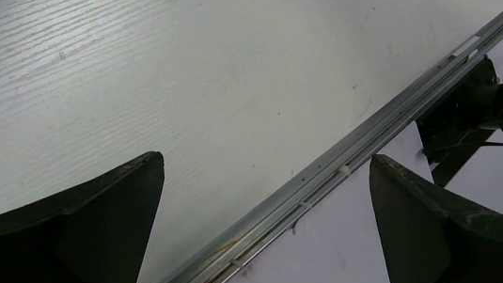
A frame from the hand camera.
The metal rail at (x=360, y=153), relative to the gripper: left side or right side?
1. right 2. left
1
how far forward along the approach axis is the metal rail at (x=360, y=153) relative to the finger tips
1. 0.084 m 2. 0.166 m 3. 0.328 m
2
